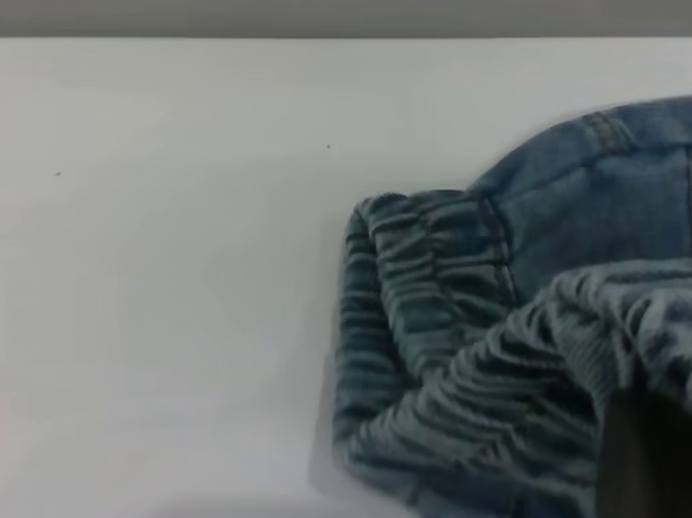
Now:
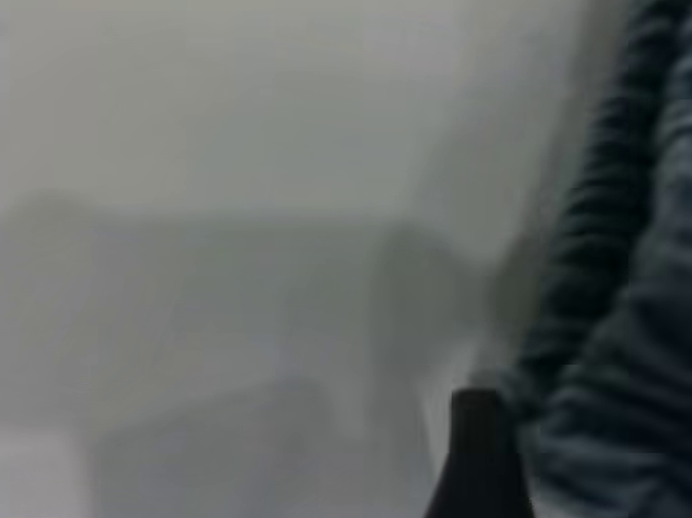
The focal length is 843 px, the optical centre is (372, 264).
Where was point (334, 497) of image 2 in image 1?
[187, 389]
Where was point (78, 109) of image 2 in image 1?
[56, 224]
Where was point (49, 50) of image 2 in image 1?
[42, 200]
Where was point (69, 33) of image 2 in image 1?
[52, 192]
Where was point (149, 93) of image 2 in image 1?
[90, 212]
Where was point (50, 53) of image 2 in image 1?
[43, 201]
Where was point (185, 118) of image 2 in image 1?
[107, 221]
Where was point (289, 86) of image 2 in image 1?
[159, 199]
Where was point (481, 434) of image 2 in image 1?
on the gripper
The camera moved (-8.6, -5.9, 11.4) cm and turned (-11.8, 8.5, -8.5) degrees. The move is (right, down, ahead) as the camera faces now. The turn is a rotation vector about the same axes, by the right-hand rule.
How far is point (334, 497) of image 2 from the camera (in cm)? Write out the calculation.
Match in image 1: (187, 389)
Lens distortion: small
Corrected for the turn = (187, 389) rotated by (11.8, -8.5, 8.5) degrees = (48, 177)
Parallax in y = 177 − 497 = -320 px
Pixels from centre = 177 − 264 = -87 px
Depth = (focal length × move down − pixels from centre × move ahead) ÷ parallax = (843 × (-5.9) − (-87) × 11.4) ÷ (-320) = (-4973.7 − (-991.8)) ÷ (-320) = -3981.9 ÷ (-320) = 12.4 cm
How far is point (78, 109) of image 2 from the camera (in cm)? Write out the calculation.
Match in image 1: (56, 224)
Lens distortion: small
Corrected for the turn = (56, 224) rotated by (11.8, -8.5, 8.5) degrees = (-88, -26)
Parallax in x = -88 − 78 = -166 px
Pixels from centre = -88 − 372 = -460 px
Depth = (focal length × move right − pixels from centre × move ahead) ÷ parallax = (843 × (-8.6) − (-460) × 11.4) ÷ (-166) = (-7249.8 − (-5244)) ÷ (-166) = -2005.8 ÷ (-166) = 12.1 cm
